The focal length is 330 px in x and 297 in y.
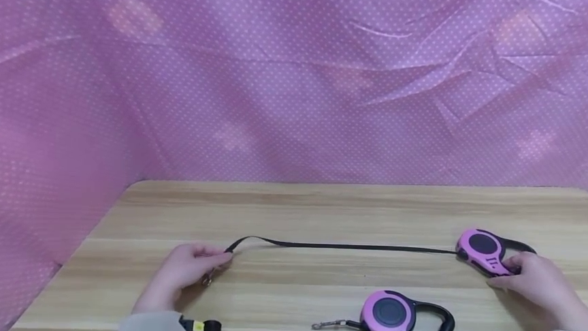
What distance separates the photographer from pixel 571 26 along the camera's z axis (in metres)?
0.459

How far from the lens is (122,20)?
55.9cm

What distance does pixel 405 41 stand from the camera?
0.509 metres

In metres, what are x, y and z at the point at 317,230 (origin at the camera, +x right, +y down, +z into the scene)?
(0.043, 0.132, 0.593)

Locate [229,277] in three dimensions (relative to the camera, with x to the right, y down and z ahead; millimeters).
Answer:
(-102, 200, 537)

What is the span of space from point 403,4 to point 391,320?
49.8cm

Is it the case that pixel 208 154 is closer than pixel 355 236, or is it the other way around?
pixel 355 236

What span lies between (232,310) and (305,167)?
33.3cm

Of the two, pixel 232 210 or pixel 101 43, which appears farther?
pixel 232 210

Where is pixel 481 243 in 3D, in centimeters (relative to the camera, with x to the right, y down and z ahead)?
(31.8, 14.6, 50.4)

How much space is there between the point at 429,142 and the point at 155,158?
56.4cm

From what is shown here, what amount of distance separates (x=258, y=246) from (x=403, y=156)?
1.134ft

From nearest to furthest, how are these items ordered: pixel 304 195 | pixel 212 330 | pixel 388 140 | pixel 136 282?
pixel 212 330, pixel 136 282, pixel 388 140, pixel 304 195

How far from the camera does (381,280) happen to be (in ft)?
1.619

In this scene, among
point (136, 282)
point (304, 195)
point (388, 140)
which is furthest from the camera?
point (304, 195)

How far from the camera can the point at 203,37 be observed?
55.8 centimetres

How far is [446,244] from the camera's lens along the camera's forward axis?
0.534 m

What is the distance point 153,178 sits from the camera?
0.781 metres

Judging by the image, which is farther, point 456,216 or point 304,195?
point 304,195

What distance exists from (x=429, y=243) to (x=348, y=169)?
0.790 feet

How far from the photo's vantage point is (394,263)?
1.706 ft

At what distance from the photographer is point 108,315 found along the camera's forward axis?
1.677 feet

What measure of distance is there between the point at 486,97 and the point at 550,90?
0.365ft
